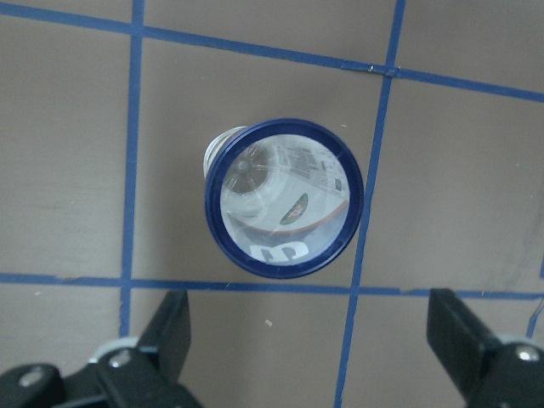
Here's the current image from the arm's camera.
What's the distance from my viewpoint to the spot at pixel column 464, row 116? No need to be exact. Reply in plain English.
The image puts the spot at pixel column 464, row 116 at a depth of 483 mm.
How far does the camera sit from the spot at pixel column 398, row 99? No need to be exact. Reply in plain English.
In camera coordinates, the spot at pixel column 398, row 99 has a depth of 469 mm.
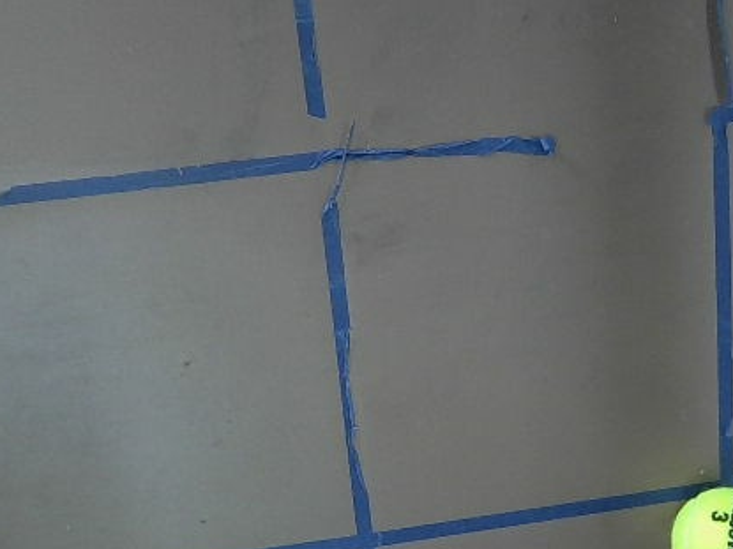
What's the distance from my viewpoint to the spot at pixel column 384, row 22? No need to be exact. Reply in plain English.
The image puts the spot at pixel column 384, row 22 at a depth of 462 mm.
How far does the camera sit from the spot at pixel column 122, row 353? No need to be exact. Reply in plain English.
In camera coordinates, the spot at pixel column 122, row 353 has a depth of 488 mm.
